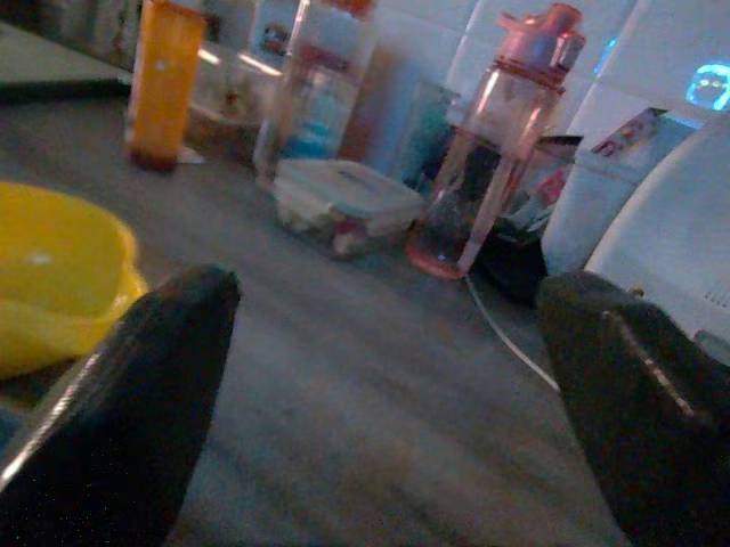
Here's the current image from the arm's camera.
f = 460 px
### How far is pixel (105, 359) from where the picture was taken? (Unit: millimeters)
62 millimeters.

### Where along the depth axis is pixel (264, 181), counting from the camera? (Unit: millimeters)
459 millimeters.

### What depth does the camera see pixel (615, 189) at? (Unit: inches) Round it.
16 inches.

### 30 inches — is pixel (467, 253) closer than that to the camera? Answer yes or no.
Yes.

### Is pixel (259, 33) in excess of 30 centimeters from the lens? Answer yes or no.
Yes.

